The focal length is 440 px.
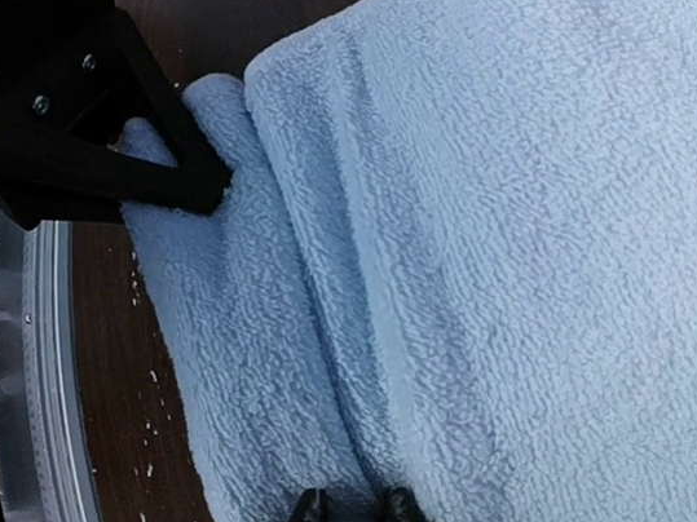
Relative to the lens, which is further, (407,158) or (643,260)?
(407,158)

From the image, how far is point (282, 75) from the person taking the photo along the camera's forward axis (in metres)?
0.12

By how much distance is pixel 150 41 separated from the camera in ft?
0.78

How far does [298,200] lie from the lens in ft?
0.35

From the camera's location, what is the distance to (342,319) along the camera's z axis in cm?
9.8

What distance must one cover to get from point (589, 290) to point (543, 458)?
0.101 ft

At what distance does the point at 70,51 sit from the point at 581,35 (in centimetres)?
13.9

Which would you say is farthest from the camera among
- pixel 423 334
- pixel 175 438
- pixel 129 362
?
pixel 129 362

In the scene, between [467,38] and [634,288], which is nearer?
[634,288]

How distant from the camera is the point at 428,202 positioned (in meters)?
0.09

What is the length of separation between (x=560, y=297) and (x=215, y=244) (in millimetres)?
85

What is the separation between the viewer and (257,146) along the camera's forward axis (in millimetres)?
121

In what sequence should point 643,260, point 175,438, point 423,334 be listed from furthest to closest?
point 175,438
point 423,334
point 643,260

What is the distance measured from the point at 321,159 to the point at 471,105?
1.59 inches

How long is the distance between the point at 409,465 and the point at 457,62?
0.282 feet

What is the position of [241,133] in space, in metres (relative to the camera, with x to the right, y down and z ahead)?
(-0.032, -0.038, 0.123)

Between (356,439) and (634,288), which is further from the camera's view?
(356,439)

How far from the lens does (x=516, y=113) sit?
78mm

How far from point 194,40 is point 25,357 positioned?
1.142 ft

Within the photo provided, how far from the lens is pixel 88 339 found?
23.3cm

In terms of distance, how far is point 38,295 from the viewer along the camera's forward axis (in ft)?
1.07

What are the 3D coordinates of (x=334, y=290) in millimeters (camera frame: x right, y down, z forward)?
(-3, 7, 101)

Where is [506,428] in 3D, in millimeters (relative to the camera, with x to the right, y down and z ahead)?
(29, 31, 73)
